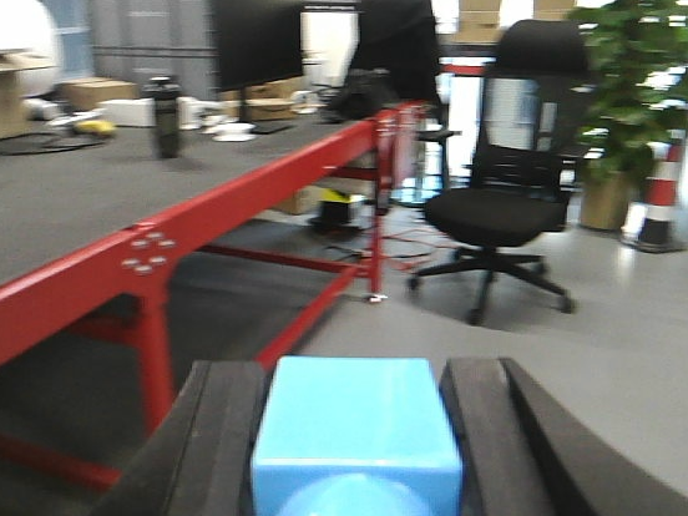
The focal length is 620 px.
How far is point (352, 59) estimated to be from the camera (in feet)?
8.214

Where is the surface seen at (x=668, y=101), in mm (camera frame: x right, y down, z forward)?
(1467, -709, 2775)

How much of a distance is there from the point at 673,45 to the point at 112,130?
2270mm

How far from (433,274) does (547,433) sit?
2453 millimetres

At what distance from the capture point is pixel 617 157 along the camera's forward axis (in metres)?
2.847

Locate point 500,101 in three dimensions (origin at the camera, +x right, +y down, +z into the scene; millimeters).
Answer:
(632, -633, 2475)

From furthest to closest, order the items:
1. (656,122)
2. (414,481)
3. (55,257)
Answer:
1. (656,122)
2. (55,257)
3. (414,481)

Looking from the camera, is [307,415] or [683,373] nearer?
[307,415]

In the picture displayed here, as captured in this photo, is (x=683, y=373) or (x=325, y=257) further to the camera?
(x=325, y=257)

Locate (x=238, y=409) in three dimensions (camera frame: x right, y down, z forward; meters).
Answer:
(-0.016, 0.023, 0.096)

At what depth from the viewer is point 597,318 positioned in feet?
7.563

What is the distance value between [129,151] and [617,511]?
180.4 centimetres

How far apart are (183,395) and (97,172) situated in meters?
1.528

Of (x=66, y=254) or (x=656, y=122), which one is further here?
(x=656, y=122)

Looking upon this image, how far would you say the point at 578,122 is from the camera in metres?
2.319

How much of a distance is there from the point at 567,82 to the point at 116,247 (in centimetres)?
188.3

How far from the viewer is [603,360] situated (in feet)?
6.694

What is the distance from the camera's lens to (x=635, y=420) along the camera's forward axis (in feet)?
5.764

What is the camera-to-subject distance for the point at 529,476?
8.4 centimetres

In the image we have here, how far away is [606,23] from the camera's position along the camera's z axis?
107.06 inches

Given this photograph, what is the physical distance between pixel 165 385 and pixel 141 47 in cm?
169.9

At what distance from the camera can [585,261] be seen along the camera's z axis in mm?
2791

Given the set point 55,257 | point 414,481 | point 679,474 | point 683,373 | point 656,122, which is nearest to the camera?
point 414,481
